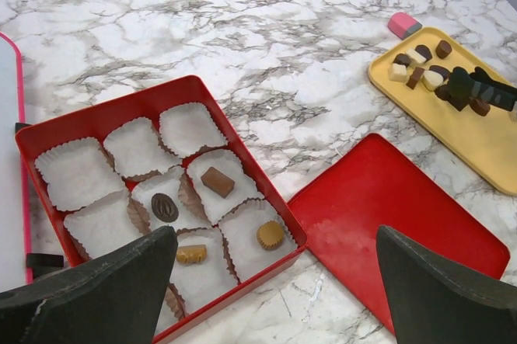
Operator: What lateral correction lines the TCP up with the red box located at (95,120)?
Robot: 20.8 cm to the left.
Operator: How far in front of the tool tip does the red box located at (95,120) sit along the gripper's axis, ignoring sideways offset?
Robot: About 21.7 cm.
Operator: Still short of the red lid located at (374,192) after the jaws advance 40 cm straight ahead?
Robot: No.
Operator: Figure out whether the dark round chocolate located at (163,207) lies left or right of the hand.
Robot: Left.
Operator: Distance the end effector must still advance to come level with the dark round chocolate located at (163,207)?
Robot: About 14.3 cm.
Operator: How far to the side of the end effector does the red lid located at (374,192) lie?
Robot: 11.9 cm to the right.
